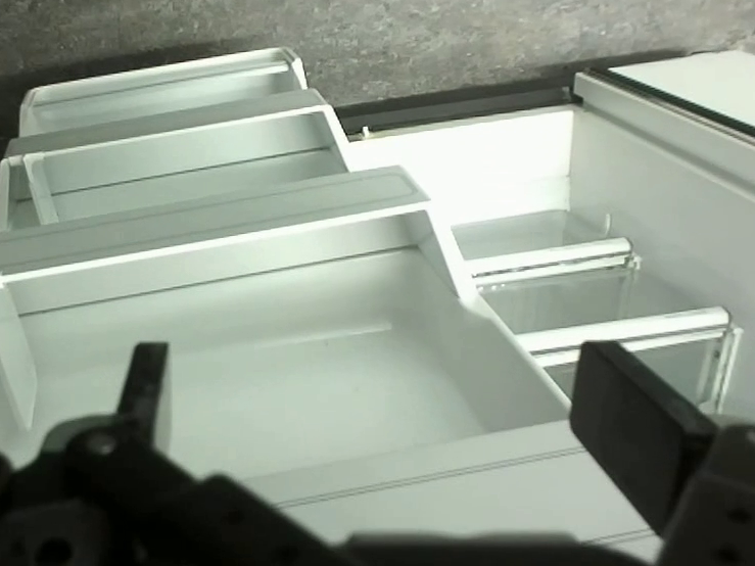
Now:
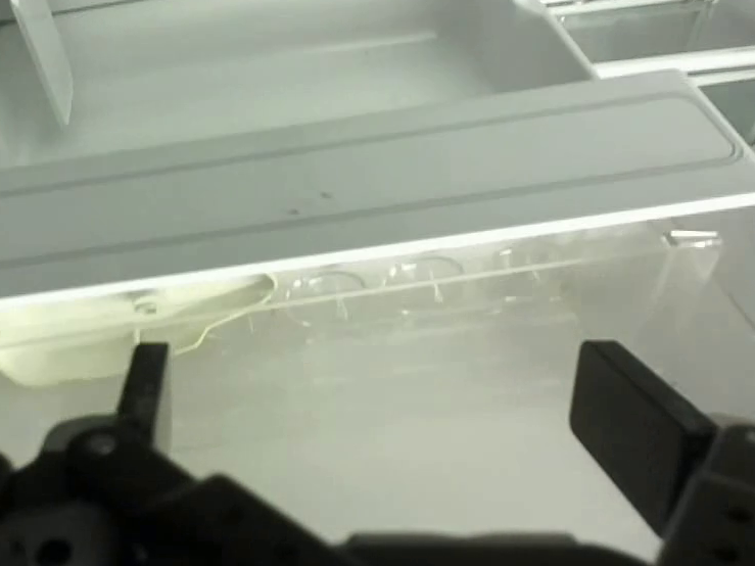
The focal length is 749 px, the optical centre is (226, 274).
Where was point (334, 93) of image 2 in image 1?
[298, 387]
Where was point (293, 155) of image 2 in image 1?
hidden
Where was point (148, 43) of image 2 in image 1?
[113, 339]
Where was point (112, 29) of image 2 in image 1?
[78, 327]
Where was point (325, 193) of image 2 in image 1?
hidden
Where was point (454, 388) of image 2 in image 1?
out of view
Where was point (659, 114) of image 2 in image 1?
hidden
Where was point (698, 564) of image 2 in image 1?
on the gripper
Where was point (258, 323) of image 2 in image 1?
out of view
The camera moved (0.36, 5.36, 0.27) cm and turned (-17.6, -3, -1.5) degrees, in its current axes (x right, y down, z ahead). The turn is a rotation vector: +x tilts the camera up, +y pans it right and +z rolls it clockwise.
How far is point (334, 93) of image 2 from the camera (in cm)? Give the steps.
In image 1: (298, 387)
Lens distortion: small
Corrected for the turn = (298, 387) rotated by (17.6, 3, 1.5) degrees = (338, 157)
Shift in y = 157 − 93 = 64 px
Pixels from centre = 157 − 274 = -117 px
Depth = (focal length × move down − pixels from centre × move ahead) / shift = (749 × 5.36 − (-117) × 0.27) / 64 = (4014.64 − (-31.59)) / 64 = 4046.23 / 64 = 63.2 cm
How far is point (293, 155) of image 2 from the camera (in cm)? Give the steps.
In image 1: hidden, so can't triangulate
Depth by eye ≈ 32.8 cm
